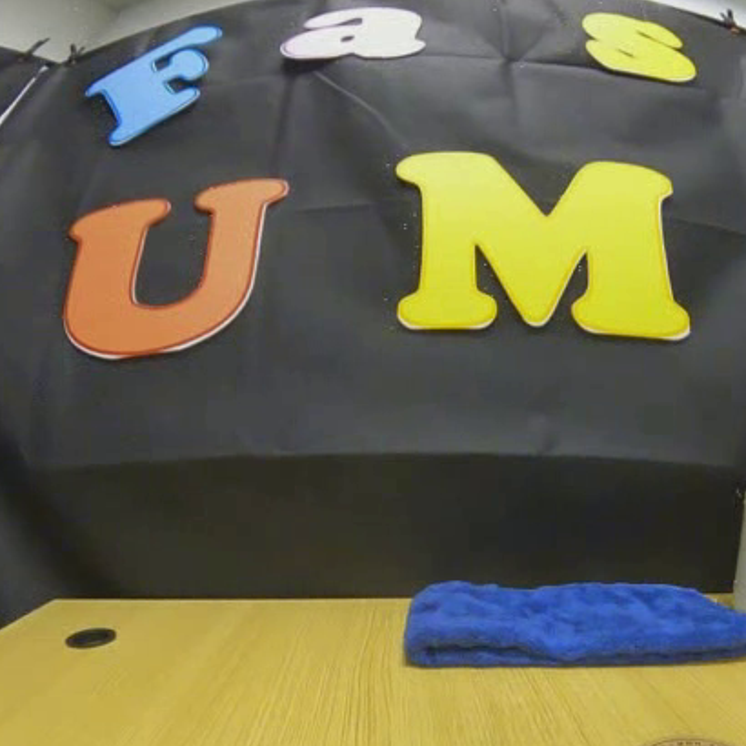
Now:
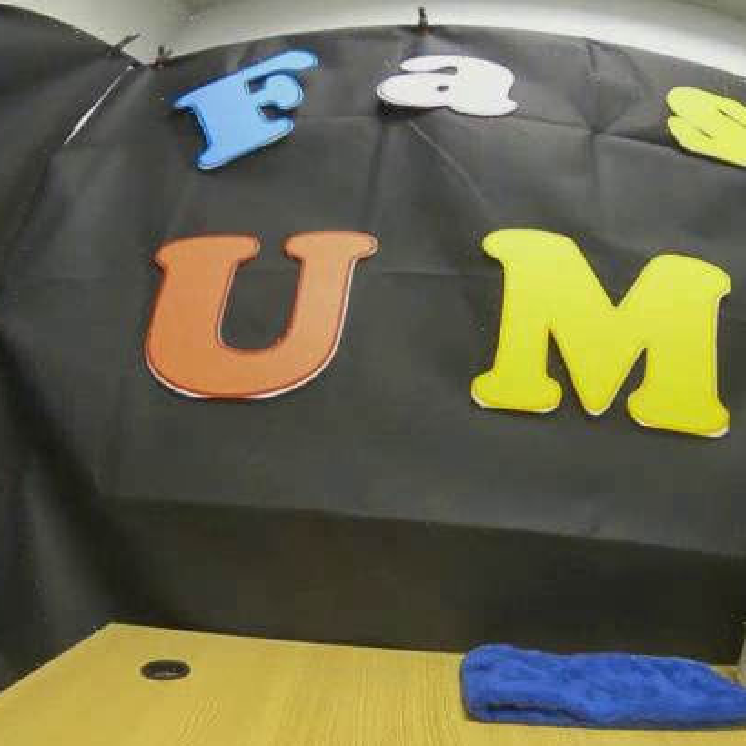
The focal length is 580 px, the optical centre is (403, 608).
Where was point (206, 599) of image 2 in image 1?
[145, 565]
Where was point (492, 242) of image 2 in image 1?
[405, 168]
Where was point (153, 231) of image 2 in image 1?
[68, 210]
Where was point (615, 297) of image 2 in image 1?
[546, 206]
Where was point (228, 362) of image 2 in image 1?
[144, 320]
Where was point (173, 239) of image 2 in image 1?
[86, 213]
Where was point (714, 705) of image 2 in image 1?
[702, 632]
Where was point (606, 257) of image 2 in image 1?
[531, 170]
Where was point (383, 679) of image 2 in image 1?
[320, 630]
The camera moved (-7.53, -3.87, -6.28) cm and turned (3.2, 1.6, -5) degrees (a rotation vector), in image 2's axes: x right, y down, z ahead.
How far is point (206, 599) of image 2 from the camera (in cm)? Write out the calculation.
Same point in image 1: (145, 565)
Lens distortion: too large to triangulate
Depth by eye ≈ 70.4 cm
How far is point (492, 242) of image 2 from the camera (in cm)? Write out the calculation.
Same point in image 1: (405, 168)
Lens distortion: too large to triangulate
Depth by eye ≈ 60.8 cm
